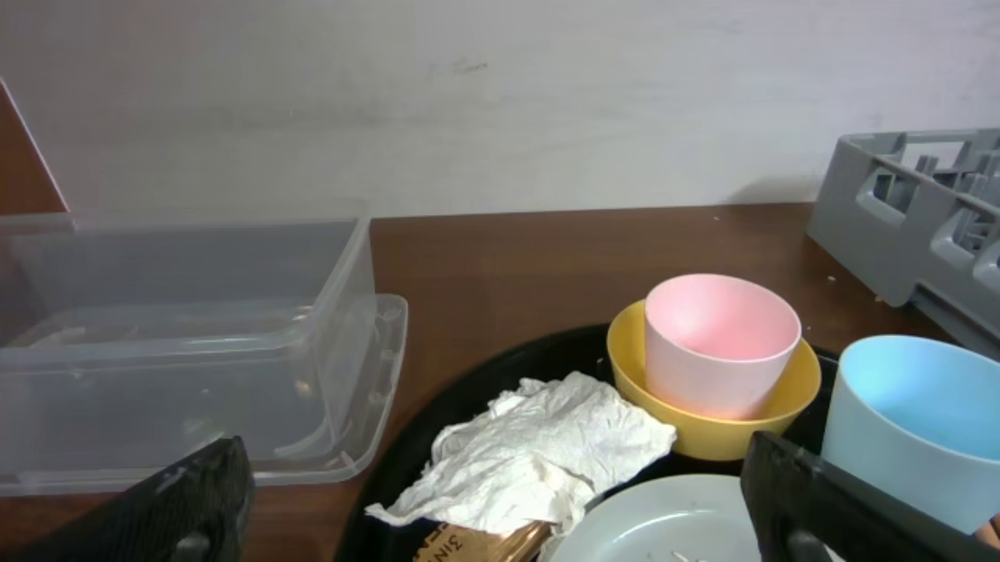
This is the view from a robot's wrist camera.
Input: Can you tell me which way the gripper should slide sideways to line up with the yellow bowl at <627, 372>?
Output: right
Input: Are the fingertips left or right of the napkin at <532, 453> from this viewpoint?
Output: left
